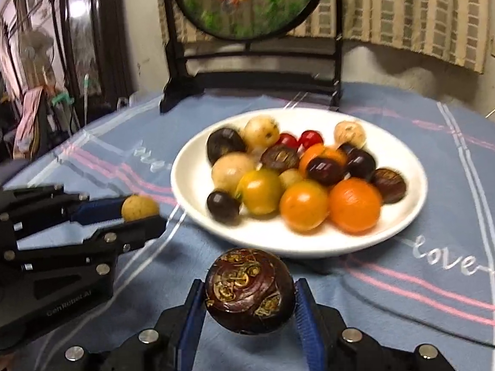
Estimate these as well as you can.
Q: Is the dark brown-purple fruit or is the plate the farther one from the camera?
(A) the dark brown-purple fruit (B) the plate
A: B
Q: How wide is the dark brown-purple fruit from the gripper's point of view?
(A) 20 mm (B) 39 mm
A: B
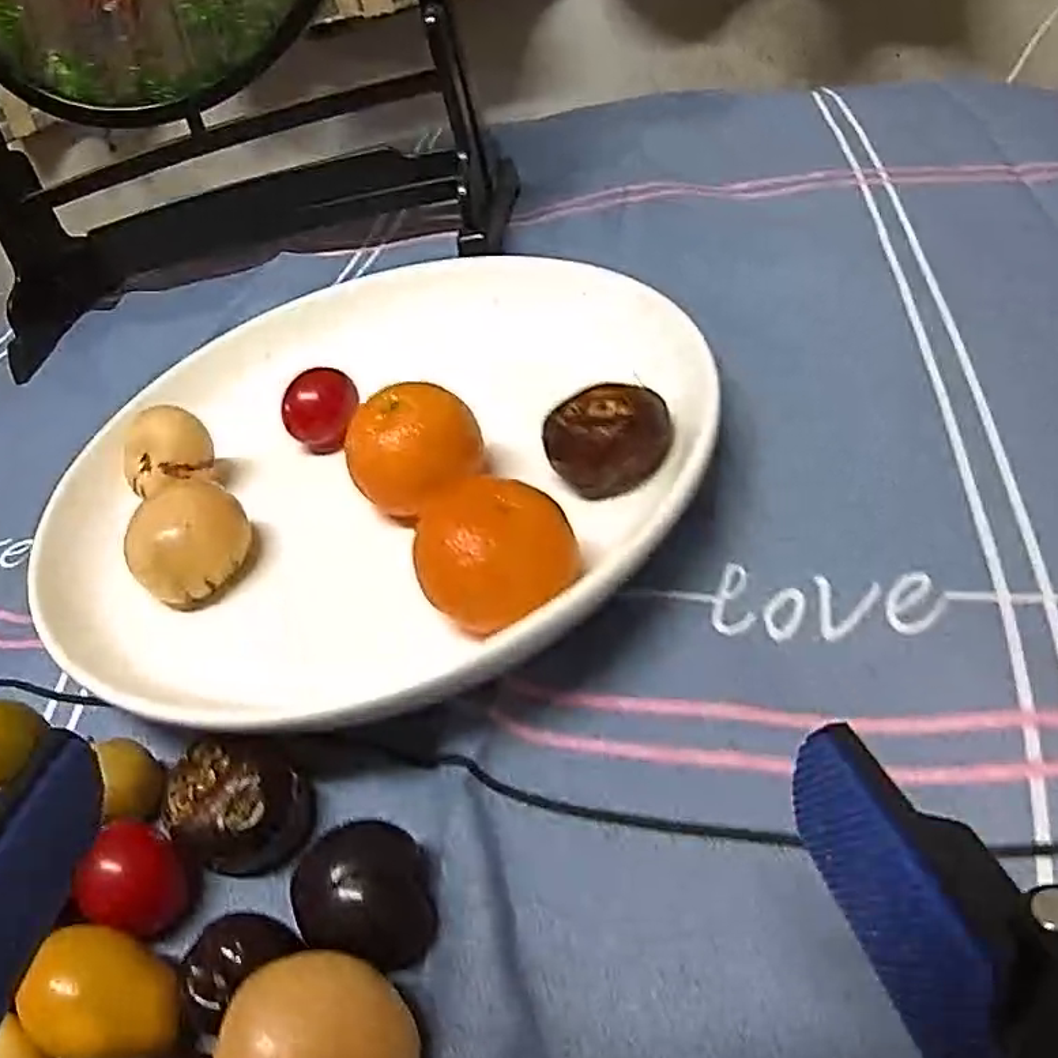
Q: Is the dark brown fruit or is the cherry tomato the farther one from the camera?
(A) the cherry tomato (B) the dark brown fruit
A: A
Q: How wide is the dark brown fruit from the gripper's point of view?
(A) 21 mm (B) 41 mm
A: B
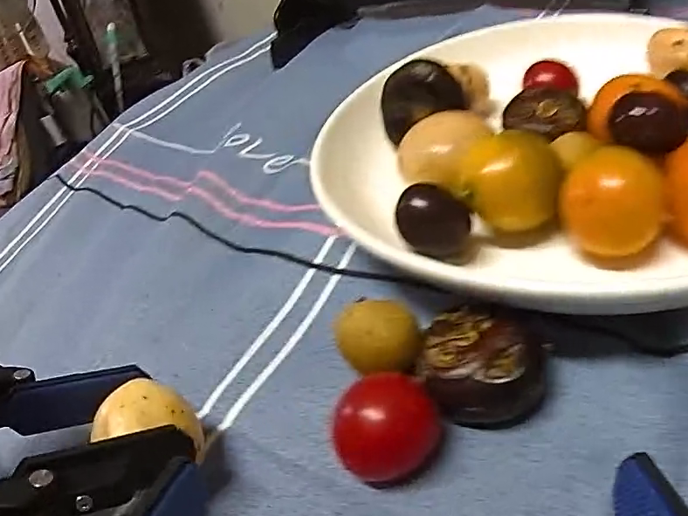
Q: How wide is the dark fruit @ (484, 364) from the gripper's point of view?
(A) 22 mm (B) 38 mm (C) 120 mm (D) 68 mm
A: B
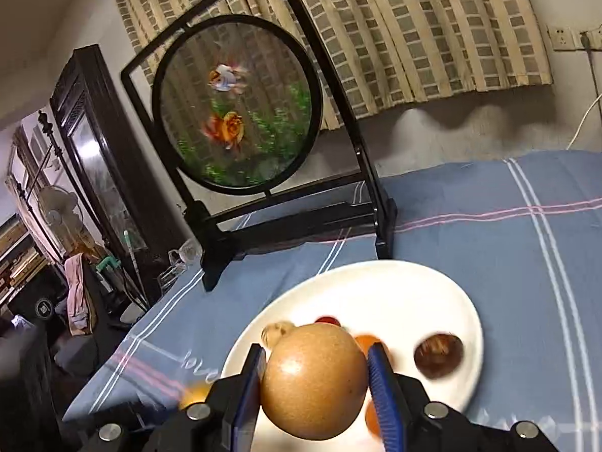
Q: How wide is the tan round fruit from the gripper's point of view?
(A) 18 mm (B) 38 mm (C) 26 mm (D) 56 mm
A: B
